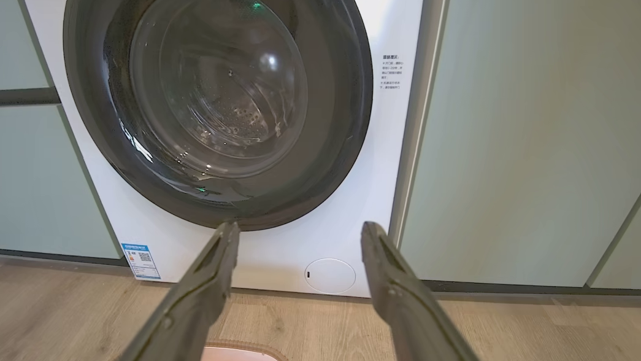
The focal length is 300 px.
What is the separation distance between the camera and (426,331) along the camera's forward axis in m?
0.07

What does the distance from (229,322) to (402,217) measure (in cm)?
44.1

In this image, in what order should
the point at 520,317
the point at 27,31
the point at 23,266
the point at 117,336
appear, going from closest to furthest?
the point at 27,31 < the point at 117,336 < the point at 520,317 < the point at 23,266

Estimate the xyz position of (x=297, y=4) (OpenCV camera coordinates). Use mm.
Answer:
(-32, -238, 405)

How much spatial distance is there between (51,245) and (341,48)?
0.84 meters

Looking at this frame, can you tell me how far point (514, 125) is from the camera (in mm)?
518

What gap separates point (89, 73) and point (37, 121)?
7.96 inches

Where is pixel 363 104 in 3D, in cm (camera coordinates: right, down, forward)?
(6.1, -11.1, 44.9)

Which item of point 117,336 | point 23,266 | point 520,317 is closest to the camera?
point 117,336

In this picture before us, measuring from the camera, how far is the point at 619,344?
2.107 ft

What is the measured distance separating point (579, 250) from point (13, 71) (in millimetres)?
1140

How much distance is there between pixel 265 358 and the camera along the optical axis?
448mm

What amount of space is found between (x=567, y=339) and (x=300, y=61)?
780 mm

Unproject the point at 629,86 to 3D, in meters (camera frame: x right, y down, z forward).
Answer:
(0.483, -0.147, 0.486)

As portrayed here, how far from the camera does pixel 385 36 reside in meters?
0.44

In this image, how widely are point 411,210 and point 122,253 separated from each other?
2.220 feet

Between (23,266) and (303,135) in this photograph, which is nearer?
(303,135)

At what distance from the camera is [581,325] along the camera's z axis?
27.00 inches

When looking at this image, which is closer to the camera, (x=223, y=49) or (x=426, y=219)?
(x=223, y=49)

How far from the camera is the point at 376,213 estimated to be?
588 mm

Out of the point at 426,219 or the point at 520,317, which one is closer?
the point at 426,219

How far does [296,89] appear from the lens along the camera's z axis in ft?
1.59

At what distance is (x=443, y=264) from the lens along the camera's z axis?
0.66 metres
